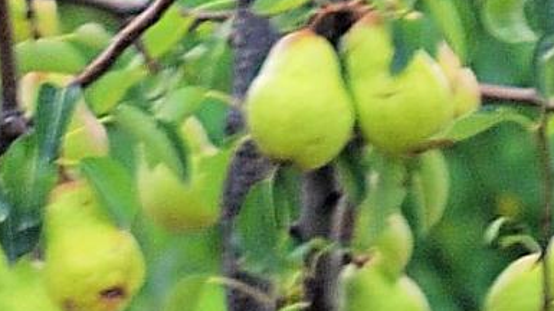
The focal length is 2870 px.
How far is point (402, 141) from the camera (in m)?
1.794
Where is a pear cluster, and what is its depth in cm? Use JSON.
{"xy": [353, 97], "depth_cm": 178.9}
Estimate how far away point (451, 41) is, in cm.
182.8
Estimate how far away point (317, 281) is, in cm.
188.6
